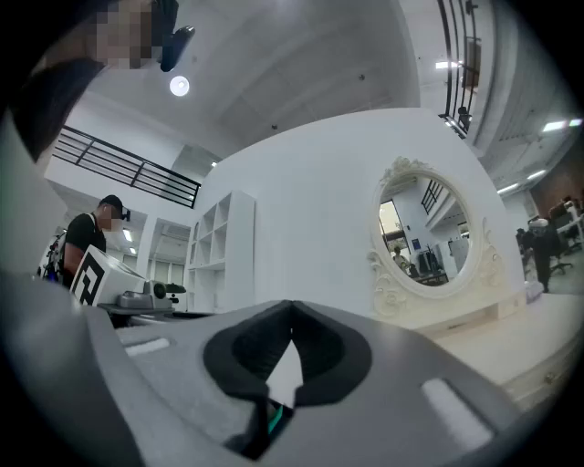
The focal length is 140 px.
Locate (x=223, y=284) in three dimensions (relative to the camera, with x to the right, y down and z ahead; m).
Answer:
(-0.716, 0.527, 1.283)

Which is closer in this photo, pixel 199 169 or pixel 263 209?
pixel 263 209

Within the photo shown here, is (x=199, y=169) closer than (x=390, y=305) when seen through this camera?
No

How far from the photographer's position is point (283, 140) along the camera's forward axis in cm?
139.4

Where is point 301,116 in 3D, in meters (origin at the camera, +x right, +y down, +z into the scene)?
(0.304, -3.943, 3.802)

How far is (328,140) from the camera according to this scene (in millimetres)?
1009

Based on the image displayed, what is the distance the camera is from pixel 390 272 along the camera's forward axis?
52.9 centimetres

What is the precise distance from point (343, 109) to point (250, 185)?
435.3 centimetres

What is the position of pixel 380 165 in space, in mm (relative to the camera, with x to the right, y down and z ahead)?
(539, -417, 713)

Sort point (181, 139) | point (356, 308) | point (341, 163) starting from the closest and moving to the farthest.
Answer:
1. point (356, 308)
2. point (341, 163)
3. point (181, 139)

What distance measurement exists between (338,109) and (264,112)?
8.154 feet

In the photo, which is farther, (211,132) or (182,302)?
(211,132)

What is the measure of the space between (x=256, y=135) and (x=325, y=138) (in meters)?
4.716

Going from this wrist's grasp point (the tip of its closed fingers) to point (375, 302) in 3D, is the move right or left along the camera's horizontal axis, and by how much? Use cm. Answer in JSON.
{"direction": "right", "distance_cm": 38.8}

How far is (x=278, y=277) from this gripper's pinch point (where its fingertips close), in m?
0.870

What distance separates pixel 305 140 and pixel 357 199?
2.769ft

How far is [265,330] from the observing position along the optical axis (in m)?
0.077

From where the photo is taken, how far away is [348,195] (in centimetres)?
79.7

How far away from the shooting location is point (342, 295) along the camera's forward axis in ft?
2.188

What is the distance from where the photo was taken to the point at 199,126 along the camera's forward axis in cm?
348.7

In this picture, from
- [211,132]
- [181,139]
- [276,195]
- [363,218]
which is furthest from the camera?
[211,132]

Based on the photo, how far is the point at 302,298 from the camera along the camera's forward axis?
31.06 inches

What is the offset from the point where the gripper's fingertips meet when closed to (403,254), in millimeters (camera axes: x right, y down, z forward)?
(557, 55, 460)

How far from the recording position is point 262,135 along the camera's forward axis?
442.8cm

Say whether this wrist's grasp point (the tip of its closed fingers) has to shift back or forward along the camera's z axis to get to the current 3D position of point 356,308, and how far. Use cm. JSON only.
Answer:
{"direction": "forward", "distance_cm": 50.3}

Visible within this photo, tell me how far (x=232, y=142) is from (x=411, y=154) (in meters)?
5.713

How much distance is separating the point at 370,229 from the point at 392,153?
0.523 m
